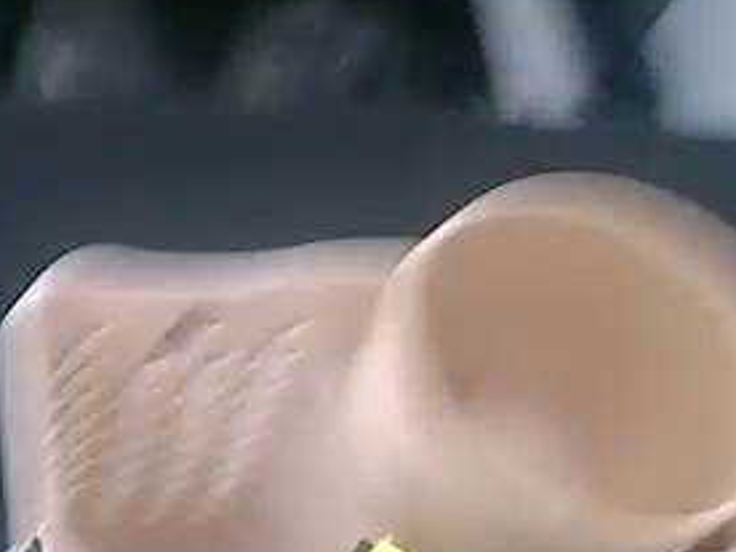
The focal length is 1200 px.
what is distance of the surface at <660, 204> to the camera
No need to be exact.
553 mm
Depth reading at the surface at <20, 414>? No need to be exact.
420 mm
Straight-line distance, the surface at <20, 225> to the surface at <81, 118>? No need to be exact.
64 mm
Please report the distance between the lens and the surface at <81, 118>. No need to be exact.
510 mm
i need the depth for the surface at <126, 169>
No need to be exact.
499 mm
